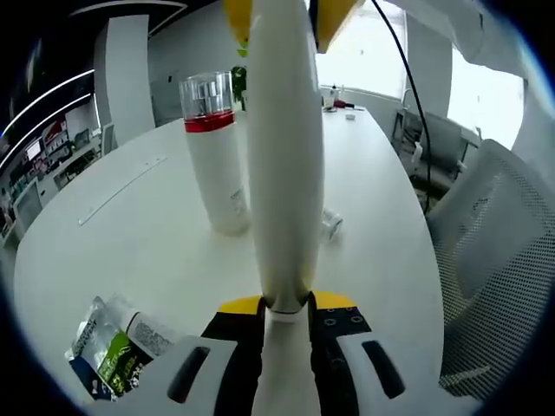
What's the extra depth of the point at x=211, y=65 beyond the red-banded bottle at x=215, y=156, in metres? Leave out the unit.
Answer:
1.818
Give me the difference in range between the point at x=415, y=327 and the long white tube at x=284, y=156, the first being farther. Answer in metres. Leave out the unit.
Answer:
0.053
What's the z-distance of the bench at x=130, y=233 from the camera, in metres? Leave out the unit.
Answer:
0.196
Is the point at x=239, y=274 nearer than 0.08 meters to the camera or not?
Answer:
No
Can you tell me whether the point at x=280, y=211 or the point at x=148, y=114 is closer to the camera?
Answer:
point at x=280, y=211
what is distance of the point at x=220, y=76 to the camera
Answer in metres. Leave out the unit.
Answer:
0.116
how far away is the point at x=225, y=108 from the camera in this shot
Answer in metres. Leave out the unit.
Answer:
0.133
